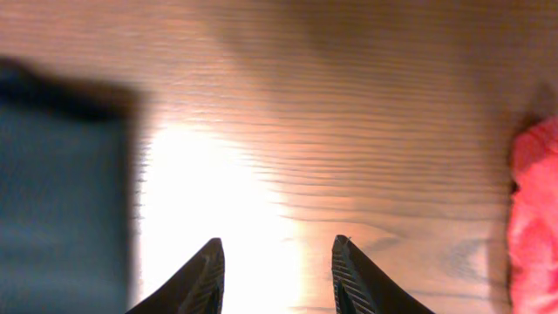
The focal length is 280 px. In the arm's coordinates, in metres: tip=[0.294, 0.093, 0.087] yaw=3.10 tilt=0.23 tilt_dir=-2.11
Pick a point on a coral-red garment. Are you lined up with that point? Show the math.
Coral-red garment: at (534, 221)
Going straight down, the gripper lands at: (260, 173)
Gap right in the picture ≈ 0.204 m
Gap up in the picture ≈ -0.040 m
Picture right, in the arm's axes = (cos(yaw), sin(yaw)) = (cos(3.10), sin(3.10)) = (-0.999, 0.042)
Picture up, in the arm's axes = (-sin(yaw), cos(yaw)) = (-0.042, -0.999)
Move = gap right × picture right + gap up × picture up = 0.204 × (-0.999, 0.042) + (-0.040) × (-0.042, -0.999) = (-0.202, 0.049) m
Goal = tip + move = (0.294, 0.093) + (-0.202, 0.049) = (0.092, 0.142) m
Distance to move = √((-0.202)² + 0.049²) = 0.208 m
Lined up (within 0.02 m)? 0.208 ≥ 0.02, so no
